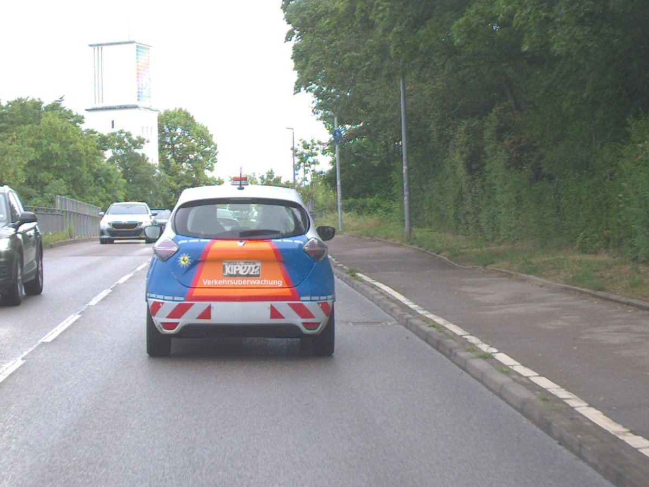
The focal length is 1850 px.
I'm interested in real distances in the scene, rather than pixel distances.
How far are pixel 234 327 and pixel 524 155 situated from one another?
2514 cm

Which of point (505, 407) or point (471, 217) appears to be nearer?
point (505, 407)

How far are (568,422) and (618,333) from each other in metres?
6.10

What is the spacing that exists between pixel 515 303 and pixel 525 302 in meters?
0.13

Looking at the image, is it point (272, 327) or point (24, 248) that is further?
point (24, 248)

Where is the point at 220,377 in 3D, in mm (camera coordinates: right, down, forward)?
(-866, 1113, 15482)

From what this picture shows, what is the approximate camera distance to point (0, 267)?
978 inches

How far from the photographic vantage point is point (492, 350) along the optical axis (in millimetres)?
15985

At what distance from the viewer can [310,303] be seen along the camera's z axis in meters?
15.7

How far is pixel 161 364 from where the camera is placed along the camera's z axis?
1579 centimetres

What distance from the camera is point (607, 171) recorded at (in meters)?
33.7

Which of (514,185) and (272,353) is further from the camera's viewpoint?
(514,185)

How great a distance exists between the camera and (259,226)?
51.4 feet

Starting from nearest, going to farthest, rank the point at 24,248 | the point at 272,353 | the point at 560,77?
the point at 272,353 → the point at 24,248 → the point at 560,77

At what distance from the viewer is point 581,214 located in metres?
34.7

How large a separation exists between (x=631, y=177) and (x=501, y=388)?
1788 cm

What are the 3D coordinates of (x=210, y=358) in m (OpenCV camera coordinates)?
(-0.97, 0.97, 15.73)

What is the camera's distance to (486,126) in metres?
44.2

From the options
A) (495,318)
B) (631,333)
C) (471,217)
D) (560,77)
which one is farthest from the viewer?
(471,217)

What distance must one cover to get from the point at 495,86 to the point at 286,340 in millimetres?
33383

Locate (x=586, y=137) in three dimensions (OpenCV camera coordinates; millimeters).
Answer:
(5074, -2040, 36053)

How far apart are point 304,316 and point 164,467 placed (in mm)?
5681

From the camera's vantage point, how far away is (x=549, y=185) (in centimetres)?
3764
